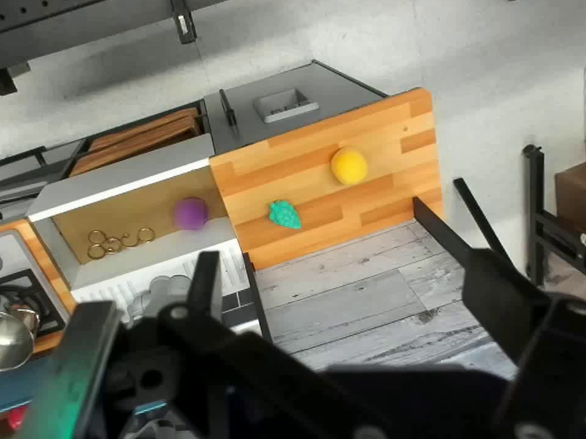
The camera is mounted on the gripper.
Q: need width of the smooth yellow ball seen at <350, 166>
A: 5.9 centimeters
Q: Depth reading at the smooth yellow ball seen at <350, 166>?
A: 77.5 centimeters
